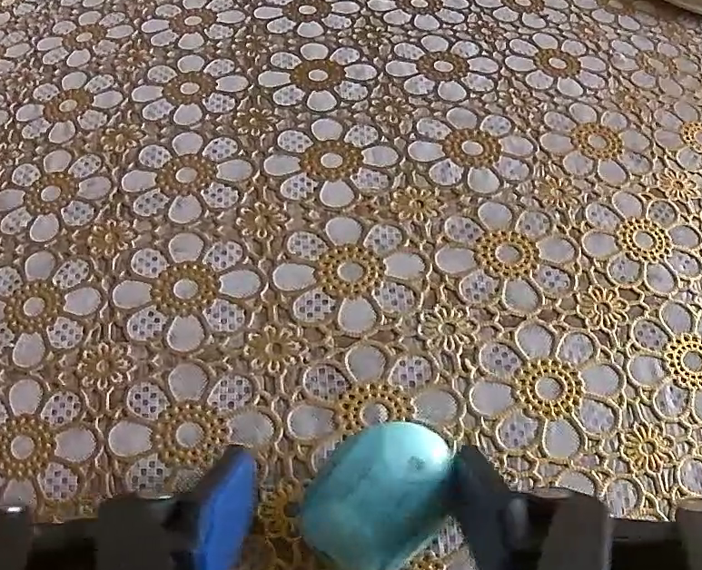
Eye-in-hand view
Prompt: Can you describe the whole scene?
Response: A gripper with dark parts reaches in from the bottom of the view, holding a smooth, rounded turquoise object beside a blue piece. Behind it spreads a lacy surface covered in rows of white-petaled flowers with golden centers and outlines.

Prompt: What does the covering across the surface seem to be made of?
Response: It seems to be made of lace or embroidered fabric.

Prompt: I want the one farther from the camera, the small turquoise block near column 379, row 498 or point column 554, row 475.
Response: point column 554, row 475

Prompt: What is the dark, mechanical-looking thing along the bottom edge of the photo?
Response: It appears to be the gripper, with its jaws reaching into view.

